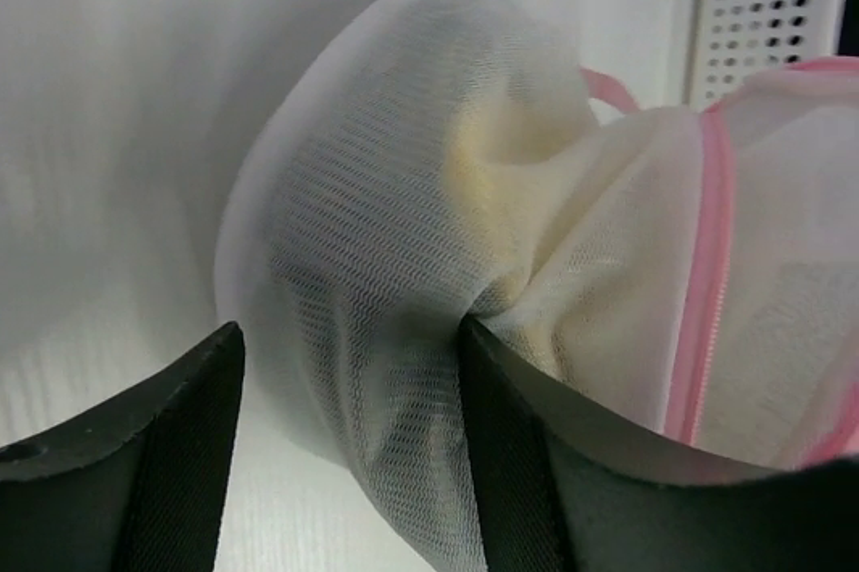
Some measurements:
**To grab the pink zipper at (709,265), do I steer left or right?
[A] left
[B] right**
[B] right

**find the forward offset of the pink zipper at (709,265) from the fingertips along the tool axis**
0.3 inches

